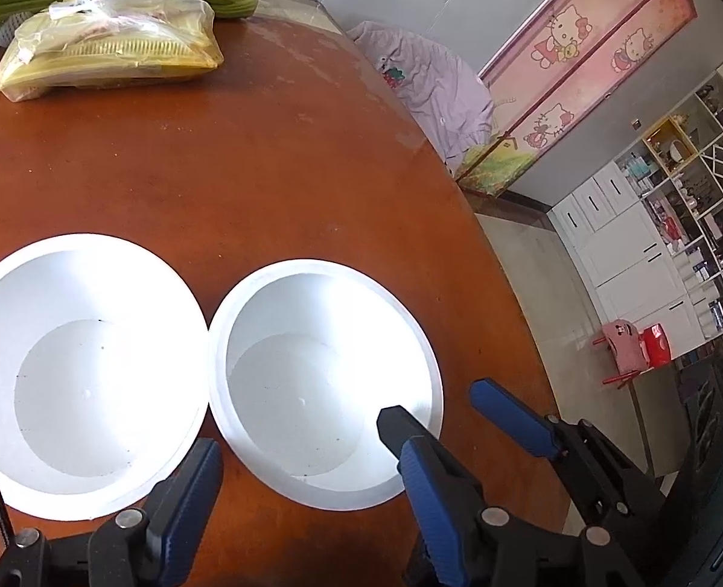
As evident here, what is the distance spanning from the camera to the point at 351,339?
193mm

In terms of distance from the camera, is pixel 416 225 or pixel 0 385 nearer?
pixel 0 385

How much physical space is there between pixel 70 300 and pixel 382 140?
1.125ft

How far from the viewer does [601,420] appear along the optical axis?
189.0 cm

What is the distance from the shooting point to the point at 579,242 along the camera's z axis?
2.61m

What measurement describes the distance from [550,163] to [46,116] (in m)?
2.58

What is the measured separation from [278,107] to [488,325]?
0.28m

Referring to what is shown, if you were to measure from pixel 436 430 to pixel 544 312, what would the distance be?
212.2 centimetres

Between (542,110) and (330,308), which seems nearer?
(330,308)

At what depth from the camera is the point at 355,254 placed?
0.871 ft

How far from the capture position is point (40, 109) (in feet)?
0.63

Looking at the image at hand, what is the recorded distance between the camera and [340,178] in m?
0.31

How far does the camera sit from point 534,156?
1.99 metres

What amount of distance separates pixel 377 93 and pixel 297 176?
0.27 m

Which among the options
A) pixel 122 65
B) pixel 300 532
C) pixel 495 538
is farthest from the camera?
pixel 122 65

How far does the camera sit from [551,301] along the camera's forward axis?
7.001 feet

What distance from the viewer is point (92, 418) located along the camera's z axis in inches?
4.87

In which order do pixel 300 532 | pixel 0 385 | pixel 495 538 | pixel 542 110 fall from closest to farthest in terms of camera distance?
pixel 495 538
pixel 0 385
pixel 300 532
pixel 542 110

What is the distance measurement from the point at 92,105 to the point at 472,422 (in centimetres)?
39.1

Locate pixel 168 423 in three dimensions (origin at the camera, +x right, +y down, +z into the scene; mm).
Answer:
(-67, 44, 110)

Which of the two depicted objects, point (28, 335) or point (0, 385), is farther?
point (28, 335)

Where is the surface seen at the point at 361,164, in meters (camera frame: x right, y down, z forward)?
(0.002, -0.121, 0.333)

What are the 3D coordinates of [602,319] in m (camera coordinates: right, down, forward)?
(1.935, 0.126, 2.505)
